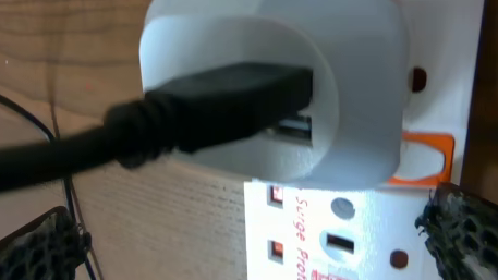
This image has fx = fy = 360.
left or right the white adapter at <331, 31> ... right
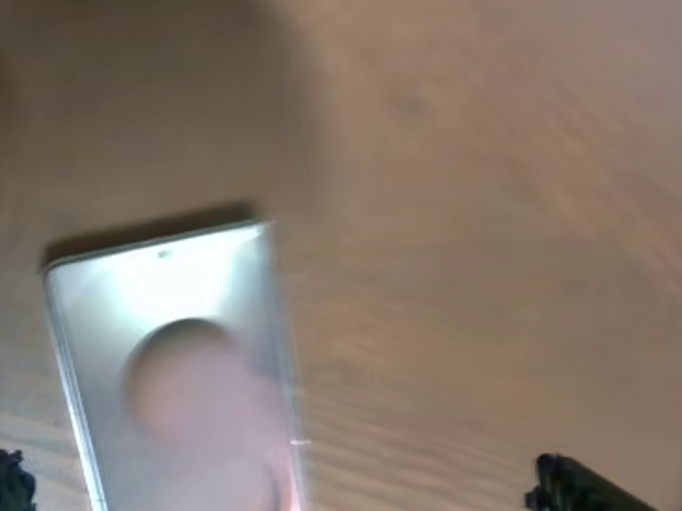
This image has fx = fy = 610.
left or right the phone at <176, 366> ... left
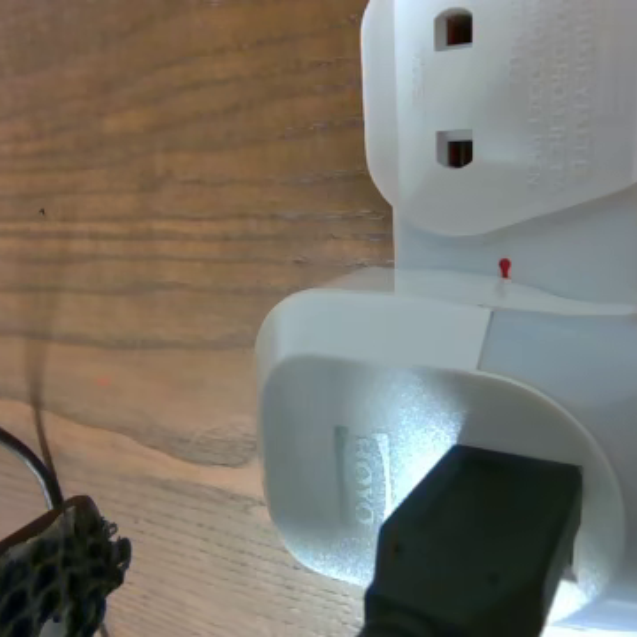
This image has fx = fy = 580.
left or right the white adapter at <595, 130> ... right
